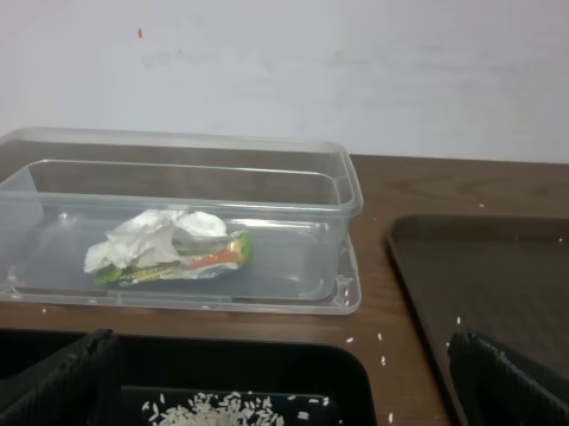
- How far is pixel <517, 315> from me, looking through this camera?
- 32.6 centimeters
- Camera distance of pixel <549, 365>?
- 28.4 centimeters
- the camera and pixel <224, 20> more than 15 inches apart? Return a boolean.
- True
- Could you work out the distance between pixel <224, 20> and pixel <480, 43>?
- 36.1 centimeters
